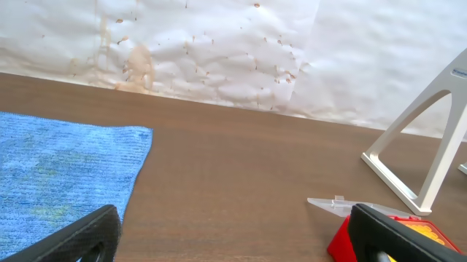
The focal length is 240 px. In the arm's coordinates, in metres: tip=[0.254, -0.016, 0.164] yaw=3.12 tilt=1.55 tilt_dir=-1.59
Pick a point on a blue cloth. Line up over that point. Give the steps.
Blue cloth: pixel (71, 162)
Where the gripper would land: below the picture
Gap right in the picture ~ -0.206 m
Gap up in the picture ~ 0.192 m
Picture right, in the arm's axes = (cos(yaw), sin(yaw)) = (cos(3.12), sin(3.12)) = (-1.000, 0.022)
Picture up, in the arm's axes = (-sin(yaw), cos(yaw)) = (-0.022, -1.000)
Move = gap right * picture right + gap up * picture up = -0.206 * (-1.000, 0.022) + 0.192 * (-0.022, -1.000) = (0.202, -0.197) m
Target = tip + move = (0.254, -0.016) + (0.202, -0.197) = (0.456, -0.213) m
Distance to move = sqrt(0.202**2 + (-0.197)**2) = 0.282 m
Lined up before moving (within 0.02 m)? 0.282 >= 0.02, so no
